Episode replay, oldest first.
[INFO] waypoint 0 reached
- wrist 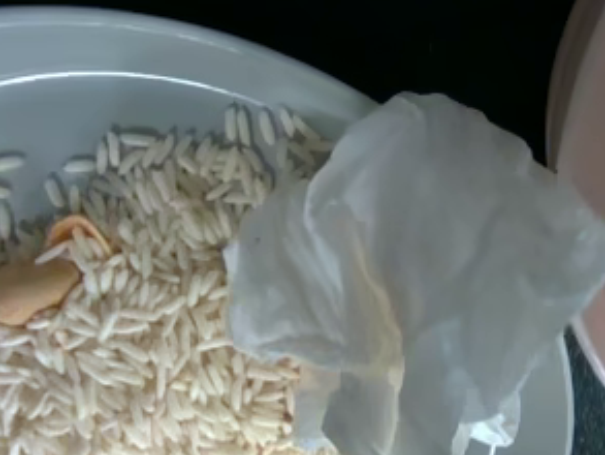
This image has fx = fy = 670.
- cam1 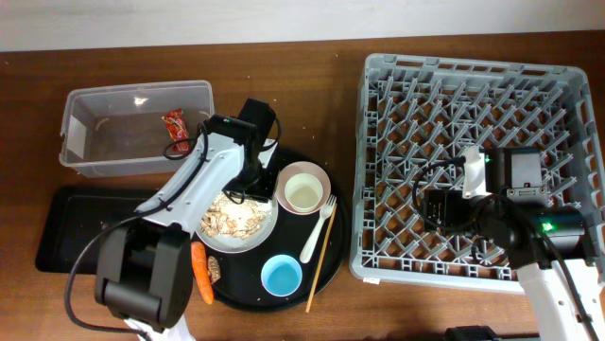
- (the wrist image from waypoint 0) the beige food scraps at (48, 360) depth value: 0.14 m
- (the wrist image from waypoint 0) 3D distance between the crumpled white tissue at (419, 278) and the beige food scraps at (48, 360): 0.08 m
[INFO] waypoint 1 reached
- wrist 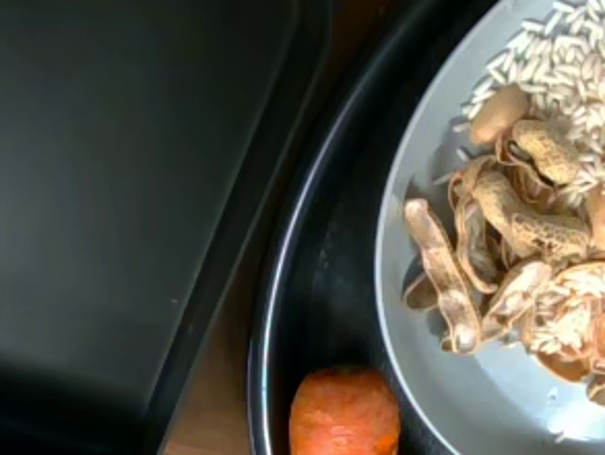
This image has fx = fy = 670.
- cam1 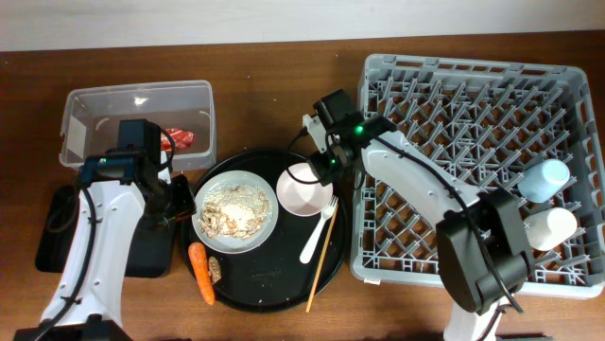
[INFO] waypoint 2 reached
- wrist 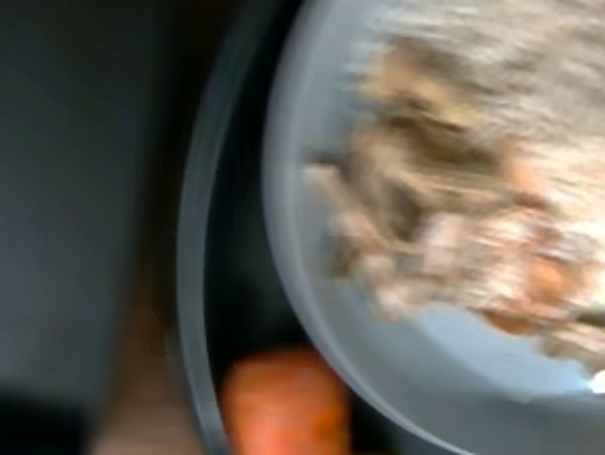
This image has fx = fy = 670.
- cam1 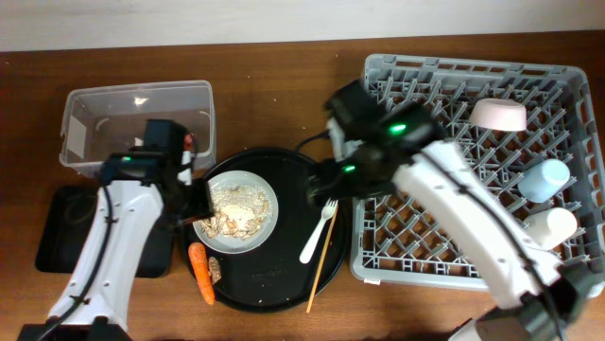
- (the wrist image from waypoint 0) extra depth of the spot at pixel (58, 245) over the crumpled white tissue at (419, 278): 0.04 m
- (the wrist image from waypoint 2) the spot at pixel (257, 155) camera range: 0.19 m
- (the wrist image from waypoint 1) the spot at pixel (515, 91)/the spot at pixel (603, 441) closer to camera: the spot at pixel (515, 91)
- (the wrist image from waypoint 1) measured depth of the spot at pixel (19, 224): 0.21 m
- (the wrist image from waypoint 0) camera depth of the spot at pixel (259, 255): 0.12 m
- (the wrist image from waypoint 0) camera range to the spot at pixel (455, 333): 0.09 m
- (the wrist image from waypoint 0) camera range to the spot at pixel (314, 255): 0.11 m
